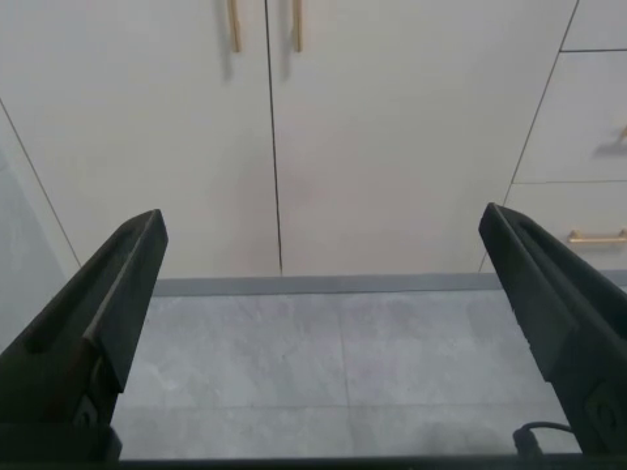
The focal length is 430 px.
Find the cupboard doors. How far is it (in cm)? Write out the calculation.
Pixel: (401, 131)
Edges: (276, 137), (525, 137)
Span in the image = 525 - 276 = 249 px
True span ≈ 41.8 cm
Depth = focal length × true span / span in the image = 430 × 41.8 / 249 = 72.2 cm
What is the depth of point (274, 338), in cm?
95.2
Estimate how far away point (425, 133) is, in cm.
70.3
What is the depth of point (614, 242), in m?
0.870
